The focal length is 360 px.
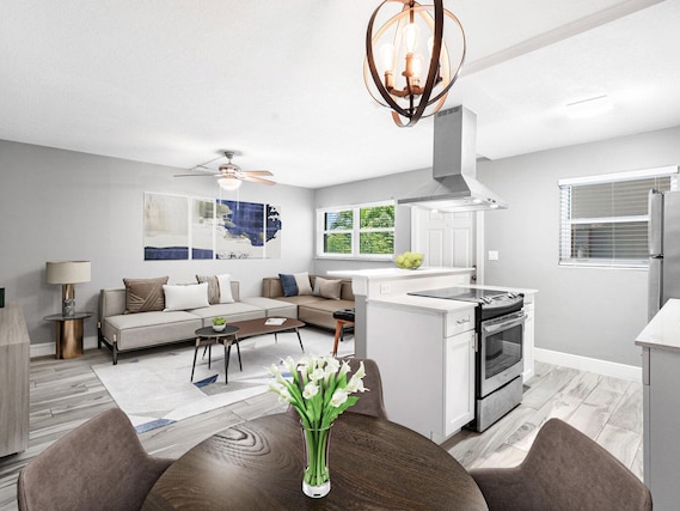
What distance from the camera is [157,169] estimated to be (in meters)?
5.20

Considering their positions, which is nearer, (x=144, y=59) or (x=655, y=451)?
(x=655, y=451)

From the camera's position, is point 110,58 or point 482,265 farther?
point 482,265

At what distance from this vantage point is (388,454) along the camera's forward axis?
1102 mm

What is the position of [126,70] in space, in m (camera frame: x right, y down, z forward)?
(-1.51, -1.31, 2.47)

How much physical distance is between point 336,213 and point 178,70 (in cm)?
466

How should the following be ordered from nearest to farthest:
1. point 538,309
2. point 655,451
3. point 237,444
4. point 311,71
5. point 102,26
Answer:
point 237,444, point 655,451, point 102,26, point 311,71, point 538,309

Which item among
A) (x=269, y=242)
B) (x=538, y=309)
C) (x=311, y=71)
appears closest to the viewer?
(x=311, y=71)

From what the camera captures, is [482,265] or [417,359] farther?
[482,265]

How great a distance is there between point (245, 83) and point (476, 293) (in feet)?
8.33

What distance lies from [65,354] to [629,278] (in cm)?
633

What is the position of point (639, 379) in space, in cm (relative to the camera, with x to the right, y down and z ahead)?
(303, 126, 369)

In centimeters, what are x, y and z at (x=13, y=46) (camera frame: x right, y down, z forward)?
(-203, -130, 216)

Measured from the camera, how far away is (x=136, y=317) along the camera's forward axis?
4311mm

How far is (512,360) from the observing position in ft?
9.64

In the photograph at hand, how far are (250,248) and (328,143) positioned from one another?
284 cm

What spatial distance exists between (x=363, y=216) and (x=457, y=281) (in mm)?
2855

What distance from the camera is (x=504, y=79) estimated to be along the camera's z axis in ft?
8.66

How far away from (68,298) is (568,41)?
5372mm

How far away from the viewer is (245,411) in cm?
287

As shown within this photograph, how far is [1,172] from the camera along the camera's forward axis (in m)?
3.99

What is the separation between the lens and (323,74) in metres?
2.55

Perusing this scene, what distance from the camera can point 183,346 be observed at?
4.73 meters
